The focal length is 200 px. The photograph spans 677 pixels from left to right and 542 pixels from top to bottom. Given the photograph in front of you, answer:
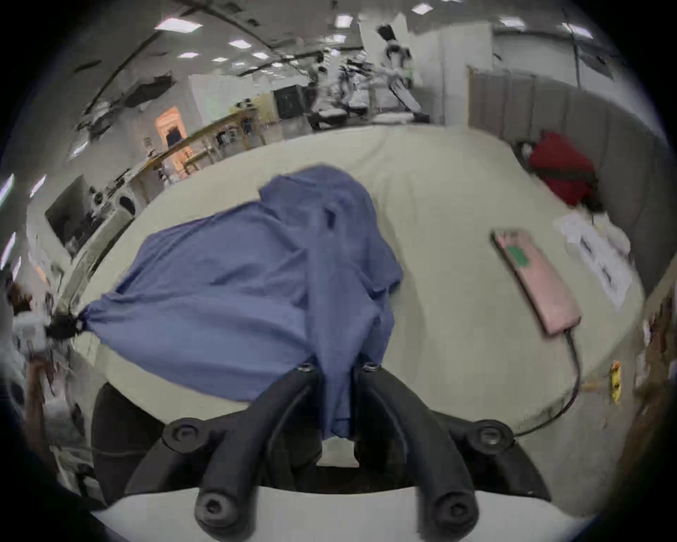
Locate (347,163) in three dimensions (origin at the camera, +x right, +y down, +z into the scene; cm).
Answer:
(1.9, -22.0, 37.3)

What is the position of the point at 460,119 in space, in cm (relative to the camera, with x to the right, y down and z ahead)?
(162.4, -202.2, 182.3)

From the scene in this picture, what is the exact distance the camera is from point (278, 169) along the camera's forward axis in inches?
16.98

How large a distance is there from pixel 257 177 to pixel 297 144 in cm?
23.0

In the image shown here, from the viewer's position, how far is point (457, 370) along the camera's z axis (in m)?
0.134

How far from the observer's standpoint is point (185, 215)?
0.418m

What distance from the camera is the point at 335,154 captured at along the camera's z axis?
0.420 m

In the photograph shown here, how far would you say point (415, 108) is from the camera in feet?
5.463

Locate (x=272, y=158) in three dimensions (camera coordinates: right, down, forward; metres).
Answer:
(-0.195, -0.334, 0.514)

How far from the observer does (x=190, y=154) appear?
2162 mm

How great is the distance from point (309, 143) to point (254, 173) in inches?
7.93

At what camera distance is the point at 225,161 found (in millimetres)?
713

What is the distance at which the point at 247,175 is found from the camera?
18.33 inches

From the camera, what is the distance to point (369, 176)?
1.079ft
